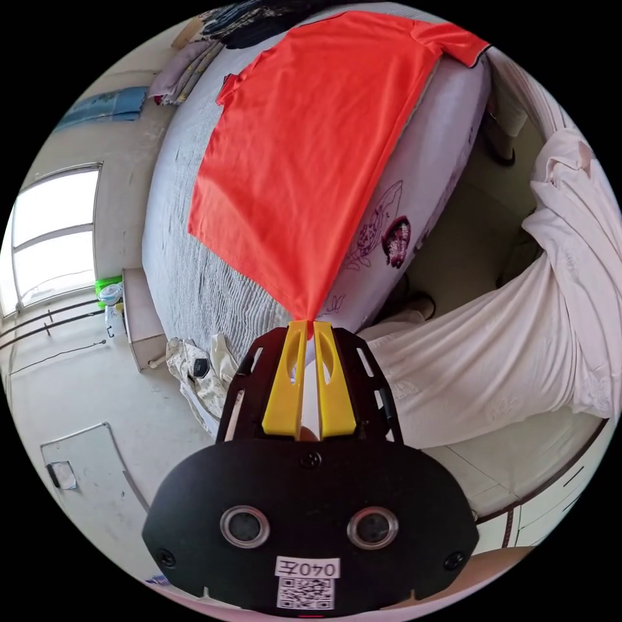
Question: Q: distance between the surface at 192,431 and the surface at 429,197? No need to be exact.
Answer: 67 inches

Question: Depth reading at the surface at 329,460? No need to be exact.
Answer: 2 inches

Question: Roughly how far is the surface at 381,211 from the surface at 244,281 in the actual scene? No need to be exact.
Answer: 10 inches

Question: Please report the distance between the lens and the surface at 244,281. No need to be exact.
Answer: 12 inches

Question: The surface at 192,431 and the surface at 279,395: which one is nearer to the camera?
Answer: The surface at 279,395

